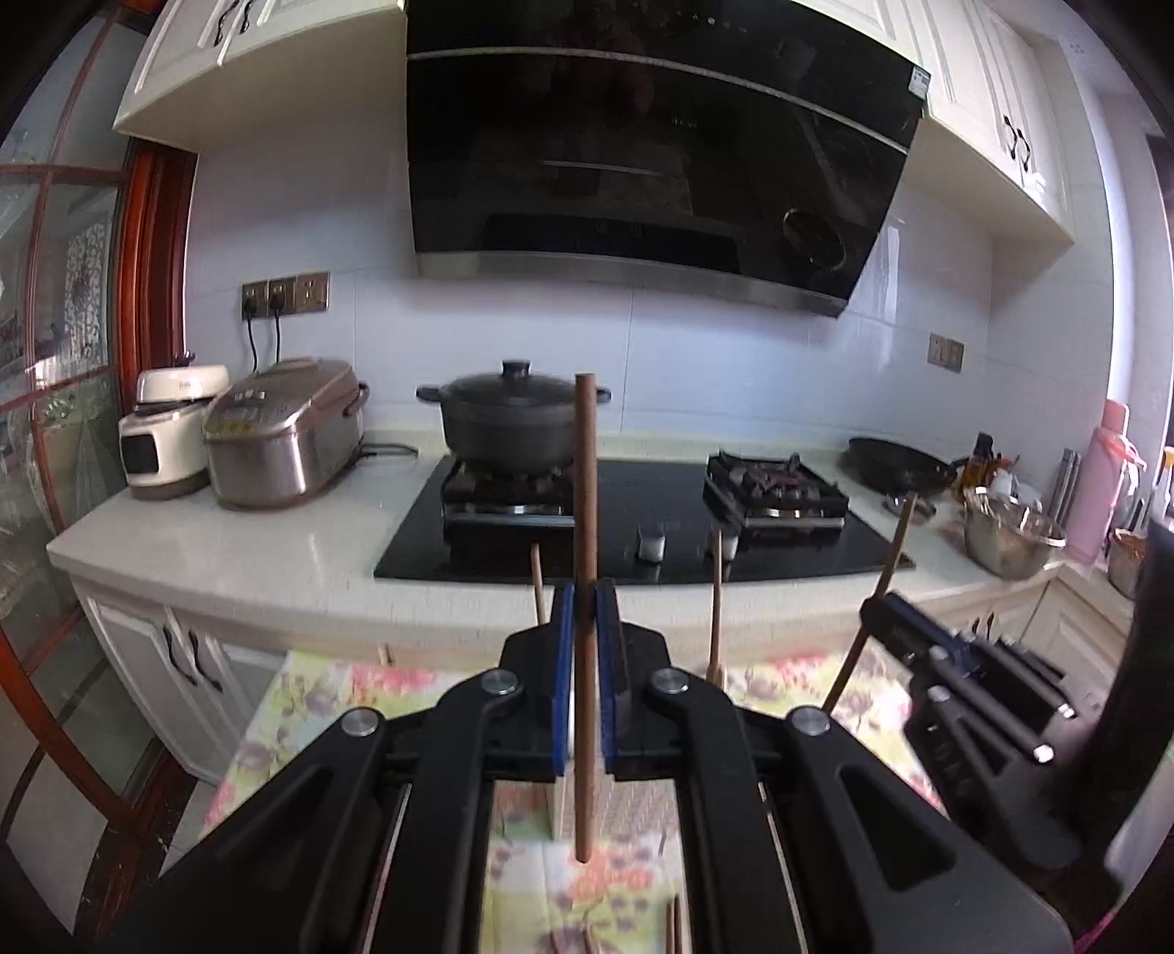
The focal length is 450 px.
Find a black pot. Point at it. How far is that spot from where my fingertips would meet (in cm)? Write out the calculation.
Where the fingertips would meet: pixel (584, 601), depth ≈ 13.1 cm
Black pot: pixel (511, 422), depth ≈ 59.1 cm
Forward = object depth - fingertip depth = 59.1 - 13.1 = 46.0 cm
Right of the fingertips ≈ -9.7 cm
Down from the fingertips ≈ -11.5 cm
Distance = sqrt(forward^2 + right^2 + down^2) = sqrt(46.0^2 + (-9.7)^2 + (-11.5)^2) = 48.4 cm
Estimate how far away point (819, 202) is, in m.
0.645
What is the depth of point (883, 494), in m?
0.871
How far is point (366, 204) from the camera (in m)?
0.759
